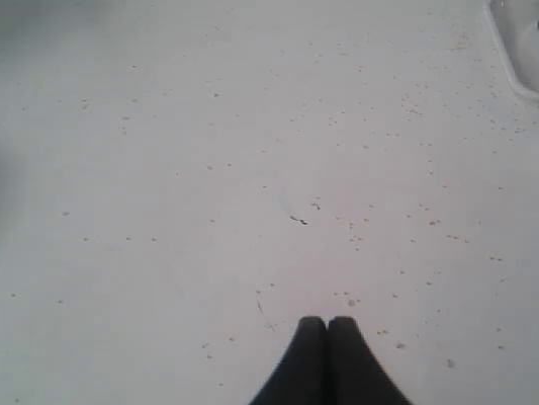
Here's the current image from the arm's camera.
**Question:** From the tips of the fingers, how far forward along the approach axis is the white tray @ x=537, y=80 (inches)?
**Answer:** 12.8 in.

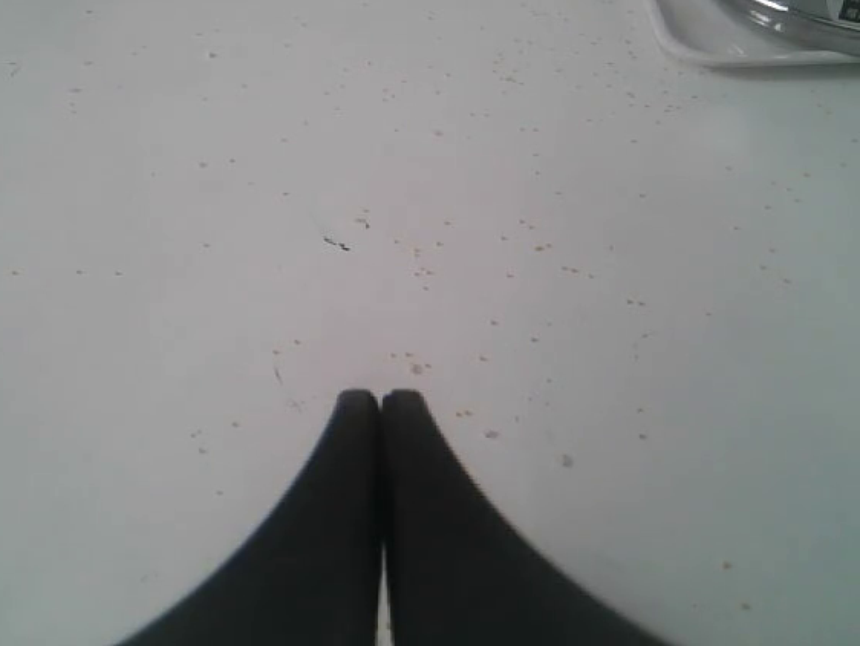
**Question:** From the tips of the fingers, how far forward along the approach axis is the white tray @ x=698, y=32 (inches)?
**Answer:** 12.8 in.

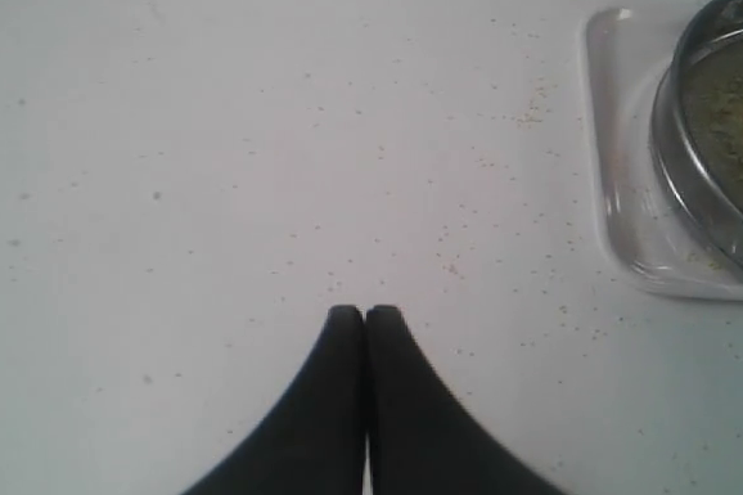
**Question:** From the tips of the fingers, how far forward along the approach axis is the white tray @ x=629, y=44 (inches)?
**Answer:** 12.6 in.

